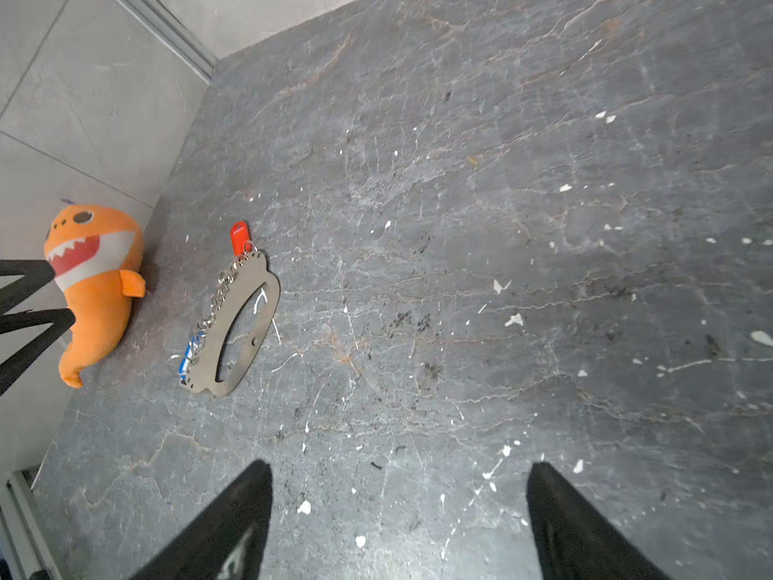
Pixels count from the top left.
Would rotating the camera to the left push the red-tagged key near (240, 237) further from the centre of view?
Answer: no
With x growing to the right, is centre_x minus the red-tagged key near (240, 237)'s x less than zero?
Answer: no
In a right-to-left scan of the image, is the blue-tagged key near (188, 359) met after or before the midpoint?
Answer: after
